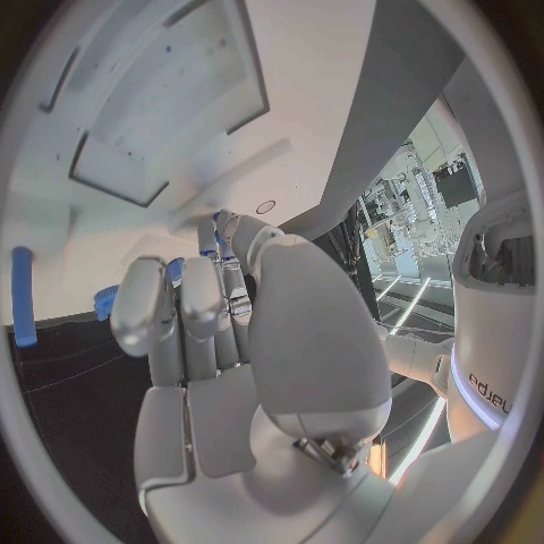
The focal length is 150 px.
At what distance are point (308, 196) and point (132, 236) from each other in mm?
200

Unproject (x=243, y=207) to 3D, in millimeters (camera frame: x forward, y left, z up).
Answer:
(136, 22, 47)

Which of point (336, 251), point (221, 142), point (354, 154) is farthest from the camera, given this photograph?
point (336, 251)

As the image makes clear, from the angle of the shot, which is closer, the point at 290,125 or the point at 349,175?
the point at 290,125

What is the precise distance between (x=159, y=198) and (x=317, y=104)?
107 millimetres

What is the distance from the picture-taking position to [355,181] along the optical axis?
215 mm

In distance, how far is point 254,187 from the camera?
0.118 metres

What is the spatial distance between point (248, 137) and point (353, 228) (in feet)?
2.067

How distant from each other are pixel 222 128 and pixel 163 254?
13.2 cm

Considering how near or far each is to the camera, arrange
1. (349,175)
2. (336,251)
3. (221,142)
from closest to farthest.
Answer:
(221,142) < (349,175) < (336,251)

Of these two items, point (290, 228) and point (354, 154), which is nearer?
point (354, 154)

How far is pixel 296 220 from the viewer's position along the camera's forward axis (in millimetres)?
270

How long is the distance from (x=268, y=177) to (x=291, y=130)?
0.038 meters

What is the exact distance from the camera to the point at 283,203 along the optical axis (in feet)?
0.573

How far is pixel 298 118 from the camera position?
0.240ft

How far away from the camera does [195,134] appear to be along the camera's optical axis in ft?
0.146

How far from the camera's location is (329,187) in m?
0.193

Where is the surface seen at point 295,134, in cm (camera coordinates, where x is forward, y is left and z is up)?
(8.5, -1.9, 7.3)

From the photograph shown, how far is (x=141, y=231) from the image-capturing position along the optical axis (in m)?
0.092

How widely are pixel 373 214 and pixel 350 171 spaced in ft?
10.979

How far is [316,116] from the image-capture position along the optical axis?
7.5 centimetres

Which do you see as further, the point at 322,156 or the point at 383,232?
the point at 383,232

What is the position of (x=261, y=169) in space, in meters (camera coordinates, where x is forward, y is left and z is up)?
(0.102, 0.004, 0.059)
